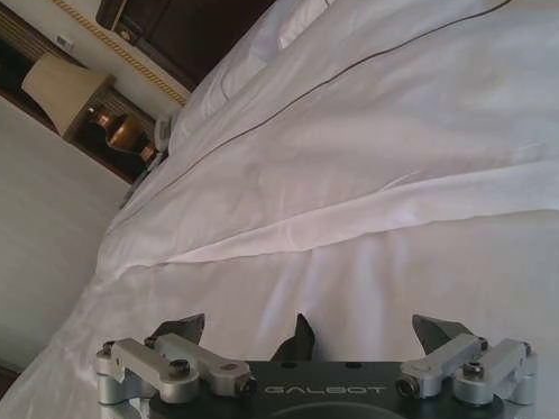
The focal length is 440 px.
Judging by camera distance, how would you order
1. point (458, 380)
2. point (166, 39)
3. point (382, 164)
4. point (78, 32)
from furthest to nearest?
1. point (78, 32)
2. point (166, 39)
3. point (382, 164)
4. point (458, 380)

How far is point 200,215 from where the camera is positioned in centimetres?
65.9

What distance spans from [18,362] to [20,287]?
51.0cm

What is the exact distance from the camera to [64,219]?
331.3 cm

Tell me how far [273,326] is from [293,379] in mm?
263

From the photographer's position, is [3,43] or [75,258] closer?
[3,43]

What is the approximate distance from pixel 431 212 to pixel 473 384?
0.618ft

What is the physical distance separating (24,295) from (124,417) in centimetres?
345.1

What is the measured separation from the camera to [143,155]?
2.453 metres

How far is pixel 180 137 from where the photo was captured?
1706 millimetres

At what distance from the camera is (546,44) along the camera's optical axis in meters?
0.277

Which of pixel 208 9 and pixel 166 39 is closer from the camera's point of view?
pixel 208 9

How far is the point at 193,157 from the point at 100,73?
168.8 cm

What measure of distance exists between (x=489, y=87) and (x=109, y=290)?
1077mm

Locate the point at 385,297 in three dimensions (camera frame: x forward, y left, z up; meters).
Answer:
(0.305, -0.075, -0.062)

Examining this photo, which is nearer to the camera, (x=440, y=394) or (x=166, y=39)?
(x=440, y=394)

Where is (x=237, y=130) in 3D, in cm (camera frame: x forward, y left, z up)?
(68.3, 6.4, 12.1)

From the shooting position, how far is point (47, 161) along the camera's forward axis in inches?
131.11

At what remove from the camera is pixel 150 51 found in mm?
1971

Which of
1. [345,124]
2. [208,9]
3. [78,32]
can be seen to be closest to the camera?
[345,124]

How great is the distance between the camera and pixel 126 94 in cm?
251.3

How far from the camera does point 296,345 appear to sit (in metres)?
0.340

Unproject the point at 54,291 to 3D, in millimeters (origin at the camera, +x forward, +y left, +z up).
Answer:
(3186, 1627, -595)
